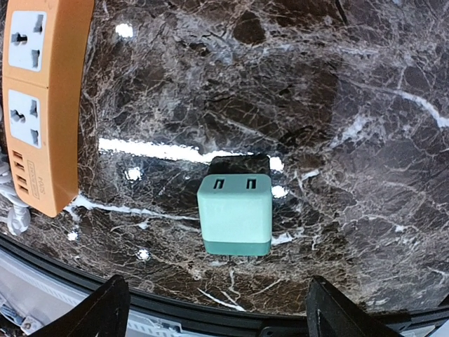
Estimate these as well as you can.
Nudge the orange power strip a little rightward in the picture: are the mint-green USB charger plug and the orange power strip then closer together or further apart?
Closer together
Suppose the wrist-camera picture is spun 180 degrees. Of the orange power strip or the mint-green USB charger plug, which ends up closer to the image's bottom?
The orange power strip
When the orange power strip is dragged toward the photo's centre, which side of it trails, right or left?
Left
